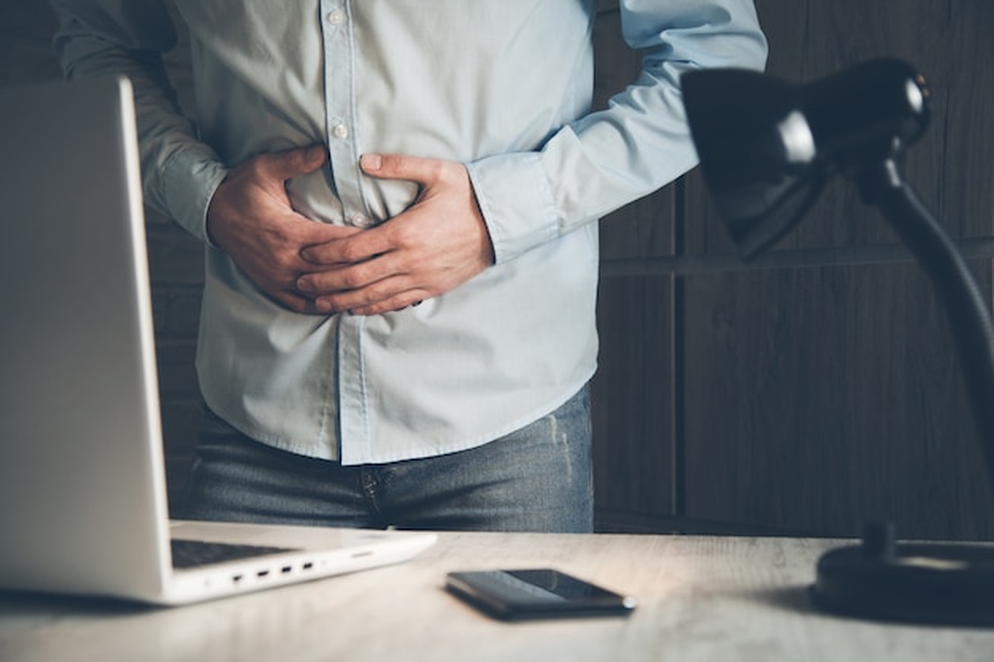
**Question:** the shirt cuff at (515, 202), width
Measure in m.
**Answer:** 0.09 m.

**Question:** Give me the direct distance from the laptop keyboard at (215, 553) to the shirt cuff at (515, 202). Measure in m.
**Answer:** 0.54 m.

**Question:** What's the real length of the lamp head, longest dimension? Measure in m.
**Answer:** 0.15 m.

